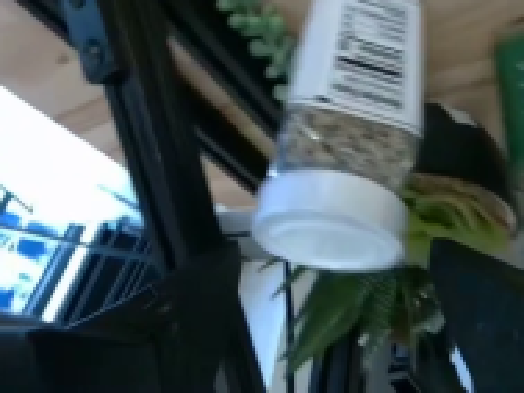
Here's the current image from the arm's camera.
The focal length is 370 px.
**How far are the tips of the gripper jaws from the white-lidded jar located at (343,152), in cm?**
3.0

